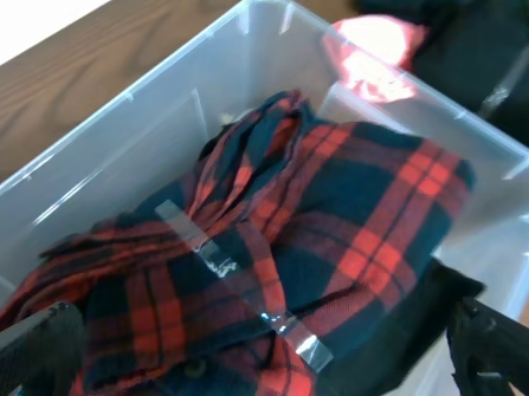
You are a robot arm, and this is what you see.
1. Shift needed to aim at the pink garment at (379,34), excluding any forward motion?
Right by 5.7 inches / up by 1.2 inches
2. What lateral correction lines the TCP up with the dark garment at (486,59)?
Right by 9.1 inches
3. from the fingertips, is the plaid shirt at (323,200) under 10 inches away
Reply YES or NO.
YES
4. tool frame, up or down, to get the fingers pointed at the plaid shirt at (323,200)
Down
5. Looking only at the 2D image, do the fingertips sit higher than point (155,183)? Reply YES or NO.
NO
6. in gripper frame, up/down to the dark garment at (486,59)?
Up by 0.6 inches
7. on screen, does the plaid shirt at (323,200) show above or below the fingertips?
Above
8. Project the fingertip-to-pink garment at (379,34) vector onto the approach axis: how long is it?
16.5 inches
